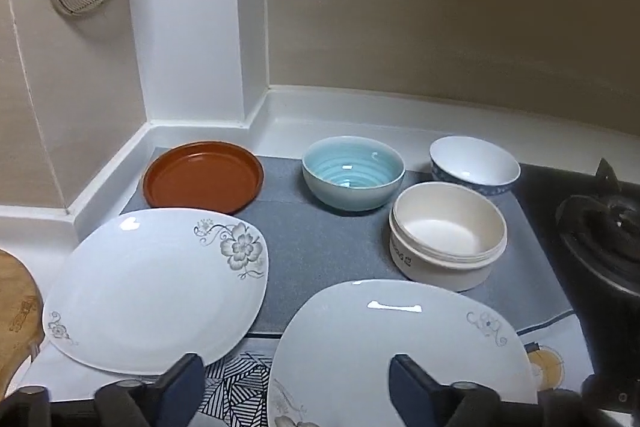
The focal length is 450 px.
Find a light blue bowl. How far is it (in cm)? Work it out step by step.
Position in the image: (352, 172)
Opposite edges: (302, 174), (404, 174)
Size in the image = 404 - 302 = 102 px
Real size ~ 12.2 cm
Depth = focal length * real size / size in the image = 450 * 12.2 / 102 = 53.8 cm
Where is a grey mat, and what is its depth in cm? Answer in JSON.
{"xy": [313, 249], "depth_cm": 46.8}
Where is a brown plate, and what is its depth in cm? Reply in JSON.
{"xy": [204, 175], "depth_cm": 55.8}
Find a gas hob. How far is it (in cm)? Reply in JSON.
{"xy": [619, 238], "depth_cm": 43.2}
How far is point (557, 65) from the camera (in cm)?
58.9
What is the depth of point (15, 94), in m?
0.348
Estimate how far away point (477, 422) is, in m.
0.080
